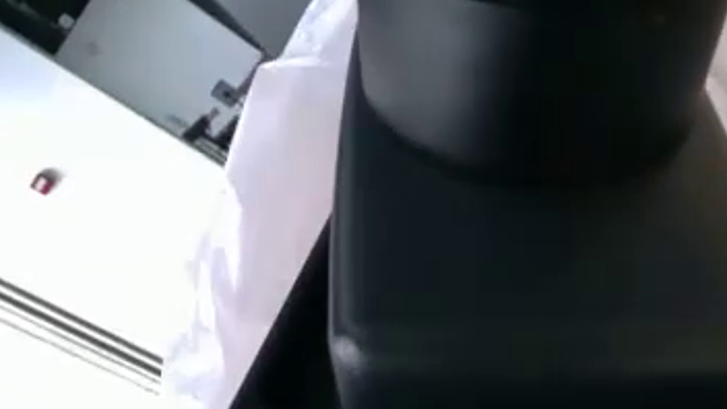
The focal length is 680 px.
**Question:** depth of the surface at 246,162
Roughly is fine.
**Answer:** 7 in

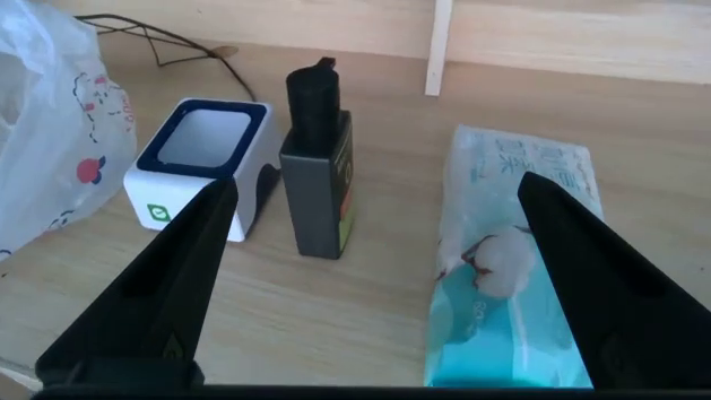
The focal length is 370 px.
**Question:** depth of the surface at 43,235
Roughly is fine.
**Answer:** 12 in

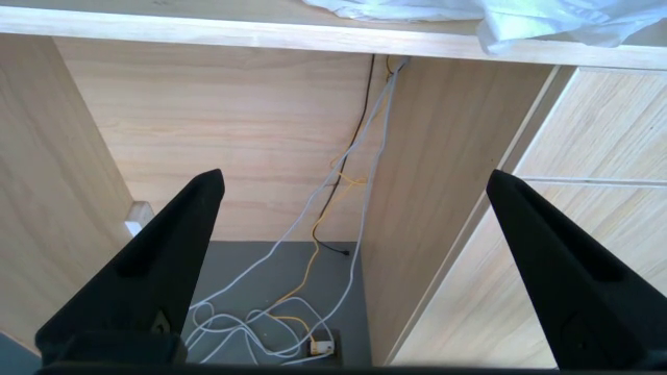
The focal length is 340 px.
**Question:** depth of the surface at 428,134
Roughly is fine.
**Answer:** 24 in

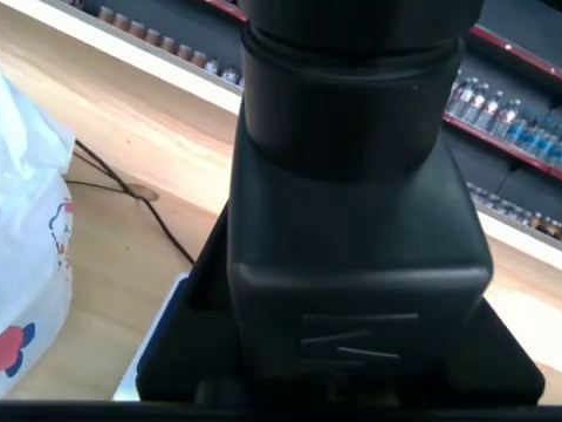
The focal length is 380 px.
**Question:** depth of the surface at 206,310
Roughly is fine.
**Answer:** 3 in

